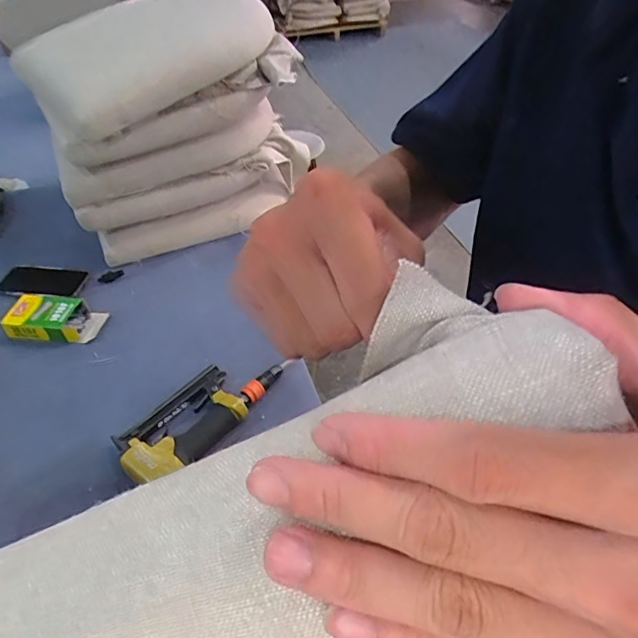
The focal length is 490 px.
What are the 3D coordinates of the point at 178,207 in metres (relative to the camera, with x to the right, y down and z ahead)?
(-0.276, -0.219, 0.962)

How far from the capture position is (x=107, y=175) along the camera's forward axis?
0.859 m

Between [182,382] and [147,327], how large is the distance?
138mm

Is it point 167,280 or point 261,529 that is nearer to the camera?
point 261,529

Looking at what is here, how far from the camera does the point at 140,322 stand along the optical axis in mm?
872

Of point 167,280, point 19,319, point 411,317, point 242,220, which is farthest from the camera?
point 242,220

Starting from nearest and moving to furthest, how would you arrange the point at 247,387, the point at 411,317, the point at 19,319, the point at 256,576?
the point at 256,576 → the point at 411,317 → the point at 247,387 → the point at 19,319

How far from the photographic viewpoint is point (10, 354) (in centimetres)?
81.8

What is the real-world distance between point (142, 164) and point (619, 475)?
901 millimetres

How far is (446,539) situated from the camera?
0.114 metres

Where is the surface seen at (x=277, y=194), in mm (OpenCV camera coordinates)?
(-95, -284, 1113)

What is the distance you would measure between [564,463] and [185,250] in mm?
972

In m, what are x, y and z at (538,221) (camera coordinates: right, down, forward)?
(0.119, -0.053, 0.264)

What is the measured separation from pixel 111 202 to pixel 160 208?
0.288ft

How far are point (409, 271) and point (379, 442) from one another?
0.230ft

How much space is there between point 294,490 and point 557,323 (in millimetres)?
88

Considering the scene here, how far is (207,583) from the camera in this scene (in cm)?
14.5

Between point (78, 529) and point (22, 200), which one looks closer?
point (78, 529)

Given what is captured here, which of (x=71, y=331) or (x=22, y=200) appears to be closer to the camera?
(x=71, y=331)

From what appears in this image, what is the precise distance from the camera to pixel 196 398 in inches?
28.42

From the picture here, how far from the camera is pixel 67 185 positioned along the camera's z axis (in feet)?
2.751

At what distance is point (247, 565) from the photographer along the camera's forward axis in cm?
14.2

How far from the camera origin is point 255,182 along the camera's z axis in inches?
40.81
